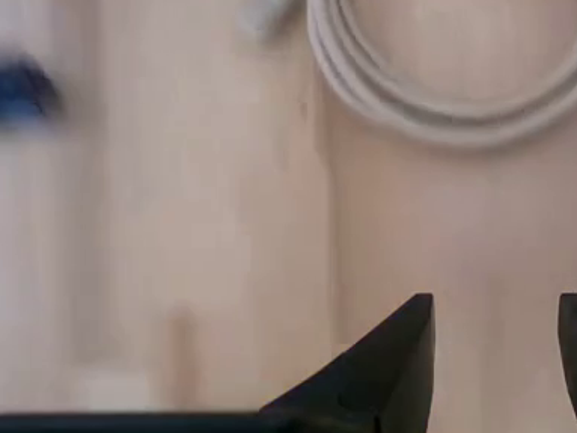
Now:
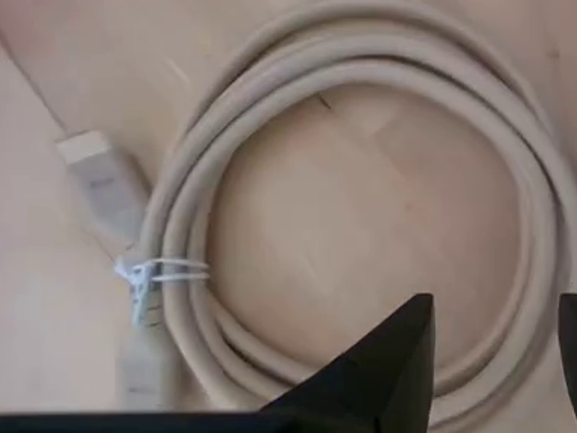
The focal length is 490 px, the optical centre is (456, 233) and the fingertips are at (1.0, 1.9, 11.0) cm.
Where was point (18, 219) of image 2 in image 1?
out of view
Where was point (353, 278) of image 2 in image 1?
[448, 16]
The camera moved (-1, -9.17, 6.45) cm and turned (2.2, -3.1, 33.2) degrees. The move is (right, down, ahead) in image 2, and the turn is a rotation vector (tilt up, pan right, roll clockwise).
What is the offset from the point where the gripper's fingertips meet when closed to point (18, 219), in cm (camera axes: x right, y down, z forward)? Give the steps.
In image 1: out of view, so can't triangulate
Estimated depth: about 18.8 cm
Right of the camera: about -17.0 cm
Down from the camera: about -0.6 cm
Offset = (right, down, depth) - fingertips = (-17.0, -0.6, 18.8) - (1.0, 1.9, 11.0) = (-18.0, -2.5, 7.8) cm
Between the fingers? no
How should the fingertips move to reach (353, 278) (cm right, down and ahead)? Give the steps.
In image 1: (448, 16)
Lens distortion: small
With the camera's turn undone = (448, 16) rotated by (-2.2, 3.1, -33.2) degrees = (363, 70)
Disparity in y = 70 - 278 = -208 px
Pixels from centre = 70 - 233 = -163 px
Depth = (focal length * move down - pixels from centre * move ahead) / disparity = (490 * (-9.17) - (-163) * 6.45) / (-208) = (-4493.3 - (-1051.35)) / (-208) = -3441.95 / (-208) = 16.5 cm
Right of the camera = (x - centre x) * depth / focal length = (353 - 456) * 16.5 / 490 = -3.5 cm
Down from the camera = (y - centre y) * depth / focal length = (278 - 233) * 16.5 / 490 = 1.5 cm
Offset = (right, down, depth) - fingertips = (-3.5, 1.5, 16.5) - (1.0, 1.9, 11.0) = (-4.5, -0.4, 5.5) cm
Between the fingers? no
